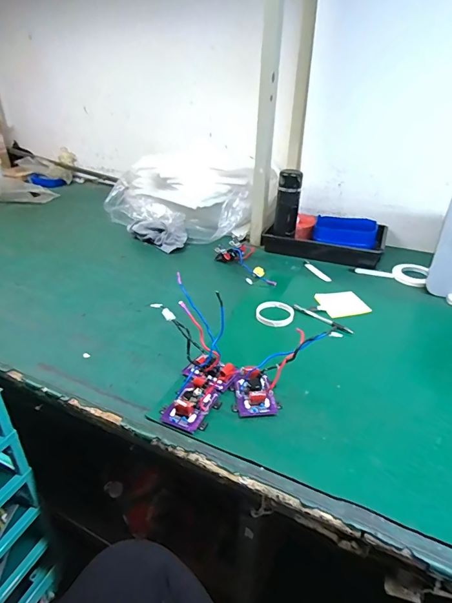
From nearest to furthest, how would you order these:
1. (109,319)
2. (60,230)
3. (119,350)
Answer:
(119,350)
(109,319)
(60,230)

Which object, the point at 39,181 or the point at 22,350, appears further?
the point at 39,181

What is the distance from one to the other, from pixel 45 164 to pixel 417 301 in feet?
6.159

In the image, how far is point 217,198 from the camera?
129.1 centimetres

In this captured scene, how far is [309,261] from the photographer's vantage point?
3.874 feet

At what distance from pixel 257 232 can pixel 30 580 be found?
1.162 meters

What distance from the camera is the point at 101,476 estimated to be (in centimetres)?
96.9

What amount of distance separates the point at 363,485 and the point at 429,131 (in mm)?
1113

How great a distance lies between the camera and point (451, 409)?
65.1cm

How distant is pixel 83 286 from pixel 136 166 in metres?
0.667

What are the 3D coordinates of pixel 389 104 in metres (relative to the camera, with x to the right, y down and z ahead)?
(0.520, -0.626, 1.198)

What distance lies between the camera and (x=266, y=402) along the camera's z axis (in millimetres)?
648

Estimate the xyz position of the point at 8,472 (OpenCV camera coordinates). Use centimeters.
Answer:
(-46.4, 36.4, 80.4)

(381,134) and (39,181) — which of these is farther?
(39,181)

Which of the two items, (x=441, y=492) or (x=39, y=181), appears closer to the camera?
(x=441, y=492)

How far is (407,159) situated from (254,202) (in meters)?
0.519

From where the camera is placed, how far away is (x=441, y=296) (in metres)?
0.998

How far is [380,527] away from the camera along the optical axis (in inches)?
18.95

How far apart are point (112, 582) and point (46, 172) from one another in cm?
200.6

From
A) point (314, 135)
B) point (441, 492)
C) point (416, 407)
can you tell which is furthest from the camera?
point (314, 135)

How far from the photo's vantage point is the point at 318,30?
113.7cm

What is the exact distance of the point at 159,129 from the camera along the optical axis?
6.073ft

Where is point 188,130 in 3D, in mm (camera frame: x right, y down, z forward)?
(-175, -795, 1750)
